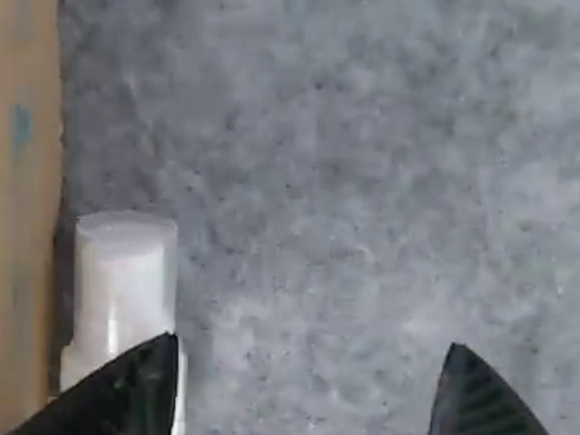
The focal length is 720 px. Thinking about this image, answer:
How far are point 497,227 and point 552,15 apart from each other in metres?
0.036

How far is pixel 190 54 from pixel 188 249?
34 millimetres

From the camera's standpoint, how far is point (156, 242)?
0.115 metres

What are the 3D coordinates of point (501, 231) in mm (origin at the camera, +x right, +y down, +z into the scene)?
(37, 3, 129)

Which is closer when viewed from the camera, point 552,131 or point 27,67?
point 27,67

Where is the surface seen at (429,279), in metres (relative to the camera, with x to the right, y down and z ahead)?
(0.025, 0.011, 0.131)

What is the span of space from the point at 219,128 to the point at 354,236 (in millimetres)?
31

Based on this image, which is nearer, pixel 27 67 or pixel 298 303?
pixel 27 67

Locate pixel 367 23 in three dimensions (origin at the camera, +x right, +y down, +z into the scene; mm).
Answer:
(12, -31, 118)

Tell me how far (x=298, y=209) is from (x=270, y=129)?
1.5 cm

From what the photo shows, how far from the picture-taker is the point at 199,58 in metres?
0.118

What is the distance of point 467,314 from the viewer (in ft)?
0.438

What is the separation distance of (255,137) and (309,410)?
2.15 inches

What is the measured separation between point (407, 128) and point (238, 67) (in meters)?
0.030

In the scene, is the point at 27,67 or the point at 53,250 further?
the point at 53,250

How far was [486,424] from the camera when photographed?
0.106m

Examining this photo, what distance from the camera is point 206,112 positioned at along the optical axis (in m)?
0.121

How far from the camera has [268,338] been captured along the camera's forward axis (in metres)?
0.134

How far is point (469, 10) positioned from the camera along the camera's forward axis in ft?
0.389

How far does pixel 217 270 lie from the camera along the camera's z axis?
12.9 cm

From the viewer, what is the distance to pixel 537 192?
0.127 m
